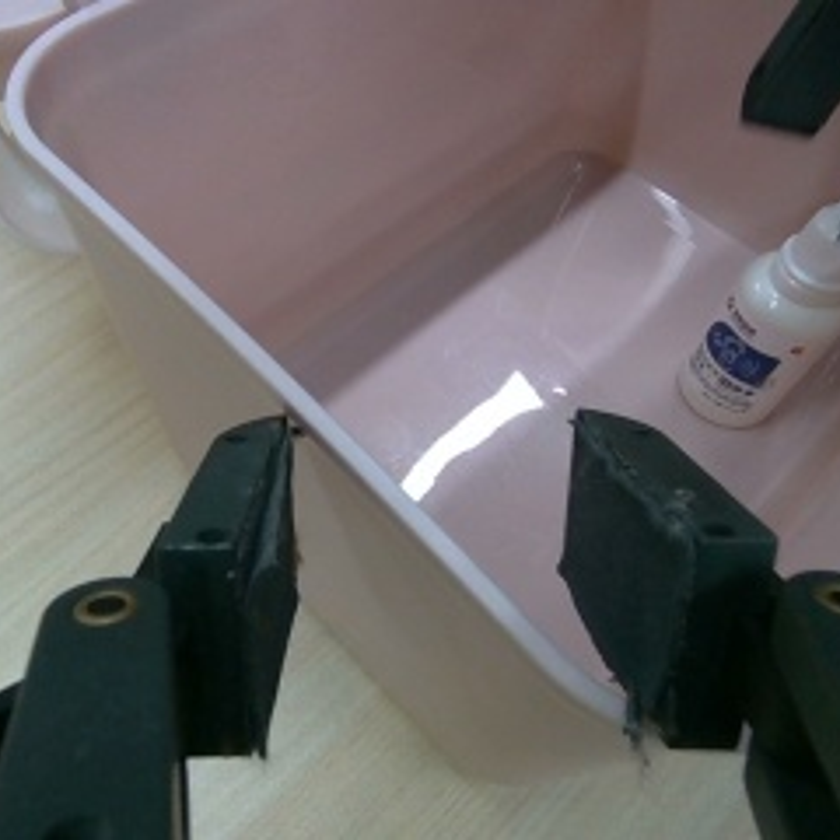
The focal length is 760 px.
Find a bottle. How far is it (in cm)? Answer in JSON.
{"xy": [785, 320], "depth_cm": 20.6}
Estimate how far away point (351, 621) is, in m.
0.17
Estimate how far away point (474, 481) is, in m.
0.23
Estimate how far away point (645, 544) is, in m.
0.08
